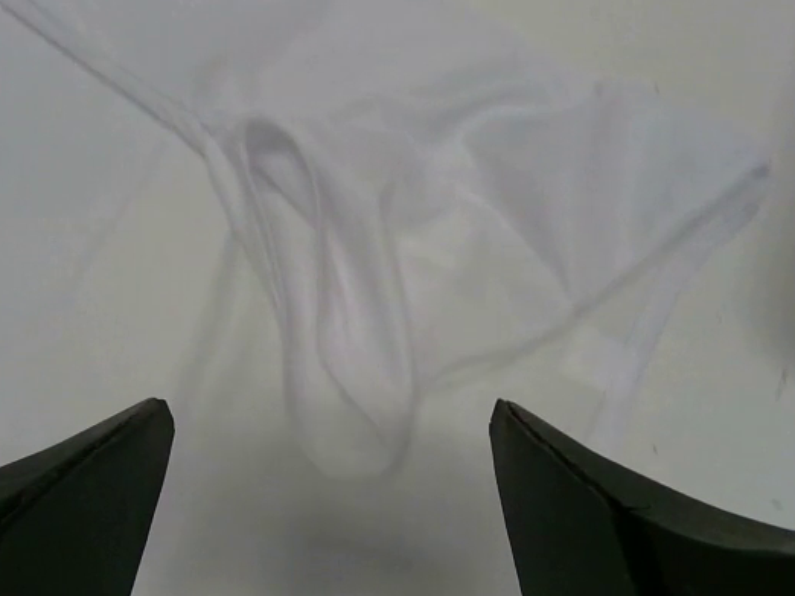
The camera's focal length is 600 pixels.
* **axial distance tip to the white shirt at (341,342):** 9 centimeters
